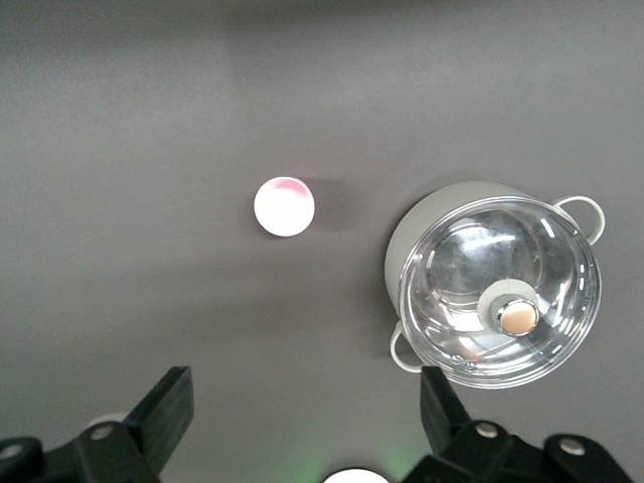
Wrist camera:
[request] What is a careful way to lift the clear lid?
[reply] Grip the round knob at its centre and lift it straight up, since the lid may be breakable.
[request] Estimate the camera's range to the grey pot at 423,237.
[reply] Looks like 460 mm.
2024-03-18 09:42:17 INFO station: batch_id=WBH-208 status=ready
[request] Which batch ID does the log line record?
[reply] WBH-208
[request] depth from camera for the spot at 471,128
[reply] Depth: 548 mm.
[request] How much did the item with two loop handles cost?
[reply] The photo can't show what it cost.
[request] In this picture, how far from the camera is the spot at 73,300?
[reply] The depth is 627 mm.
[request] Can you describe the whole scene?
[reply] A pale pot with two loop handles and a clear lid sits on a plain grey surface, with a small round white object to its left. Two black gripper fingers reach in from the bottom edge, and another white round shape is partly visible between them.
